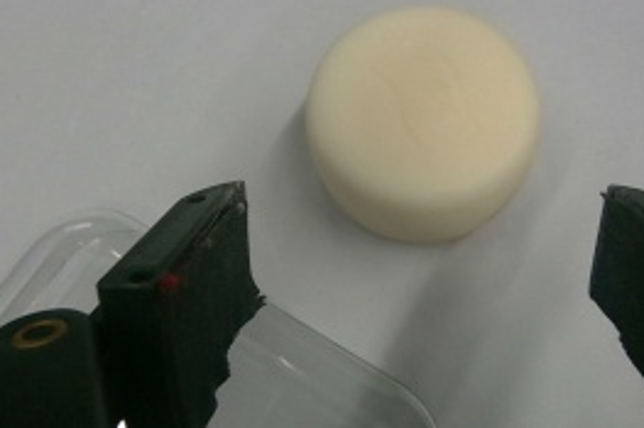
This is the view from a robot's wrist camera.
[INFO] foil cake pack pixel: No foil cake pack in this image
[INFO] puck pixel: (422, 121)
